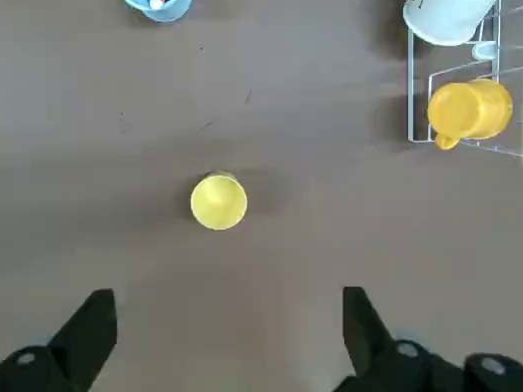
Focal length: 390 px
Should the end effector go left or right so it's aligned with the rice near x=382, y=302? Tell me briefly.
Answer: I can't find the rice in this picture.
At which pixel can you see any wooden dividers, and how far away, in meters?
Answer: I'd need a view that shows the wooden dividers, and this one doesn't.
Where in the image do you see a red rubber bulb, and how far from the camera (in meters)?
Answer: I can't answer that: there isn't a red rubber bulb in the photo.
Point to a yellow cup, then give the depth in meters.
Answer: x=219, y=202, 0.559m
